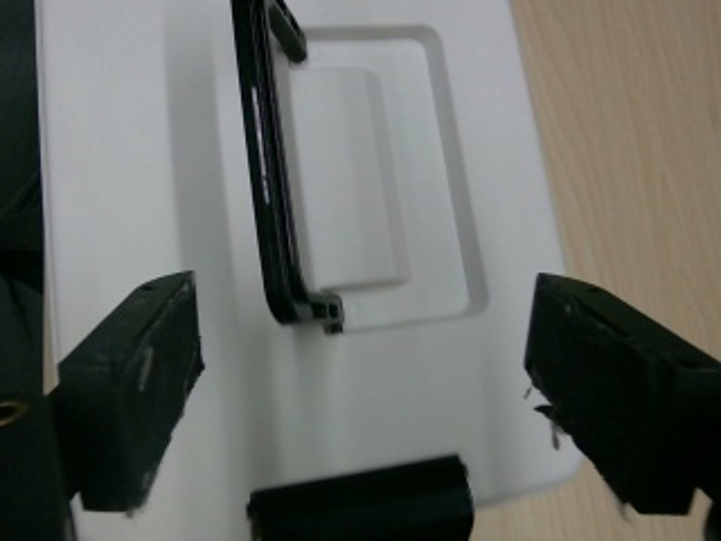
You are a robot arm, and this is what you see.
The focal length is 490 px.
ok so pixel (688, 93) and pixel (251, 300), which one is further away from the camera in this shot -> When pixel (688, 93) and pixel (251, 300) are compared by camera distance, the farther is pixel (688, 93).
Can you tell how far pixel (600, 122) is from the camera? Measure in inches. -> From the lens, pixel (600, 122) is about 13.1 inches away.
What's the depth to pixel (1, 176)? Measure in inches. -> Pixel (1, 176) lies at roughly 13.0 inches from the camera.
How far is pixel (21, 361) from pixel (688, 93)? Measure in inches. -> Pixel (688, 93) lies at a distance from pixel (21, 361) of about 19.8 inches.
Estimate the distance from the camera to pixel (21, 361). Measure in inches. -> The camera sees pixel (21, 361) at a depth of 13.0 inches.
Camera-to-pixel (622, 282) range? Measure in inches. -> The distance between the lens and pixel (622, 282) is 12.8 inches.
Could you estimate how far pixel (3, 73) is from the camera? Measure in inches. -> From the lens, pixel (3, 73) is about 12.2 inches away.
